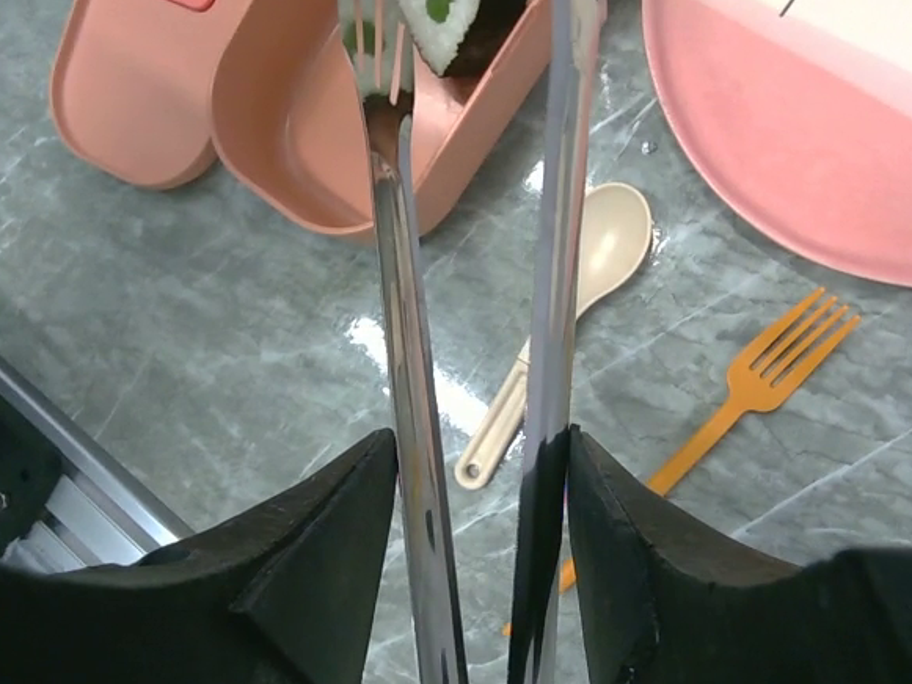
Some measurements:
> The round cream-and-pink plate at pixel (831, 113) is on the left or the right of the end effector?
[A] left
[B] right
B
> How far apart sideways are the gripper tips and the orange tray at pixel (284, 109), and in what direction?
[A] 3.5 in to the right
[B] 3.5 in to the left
B
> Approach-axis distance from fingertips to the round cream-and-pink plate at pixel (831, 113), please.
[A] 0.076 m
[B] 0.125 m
B
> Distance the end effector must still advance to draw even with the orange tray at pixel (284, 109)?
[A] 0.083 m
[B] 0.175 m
B
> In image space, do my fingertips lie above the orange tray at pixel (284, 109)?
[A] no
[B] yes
A
